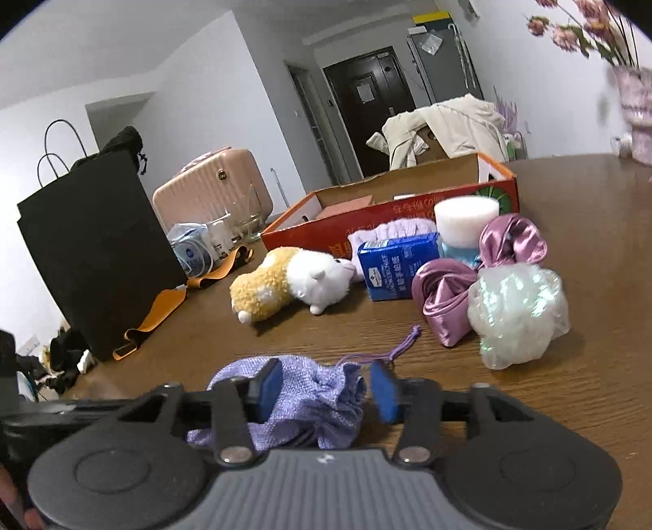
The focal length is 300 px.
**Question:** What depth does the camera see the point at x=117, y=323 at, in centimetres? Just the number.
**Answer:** 44.2

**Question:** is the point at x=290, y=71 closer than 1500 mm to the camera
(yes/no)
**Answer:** No.

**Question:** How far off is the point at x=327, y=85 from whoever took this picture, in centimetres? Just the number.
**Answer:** 398.4

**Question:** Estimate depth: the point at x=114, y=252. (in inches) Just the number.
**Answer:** 17.3

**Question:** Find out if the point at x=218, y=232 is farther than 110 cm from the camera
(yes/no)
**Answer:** No.

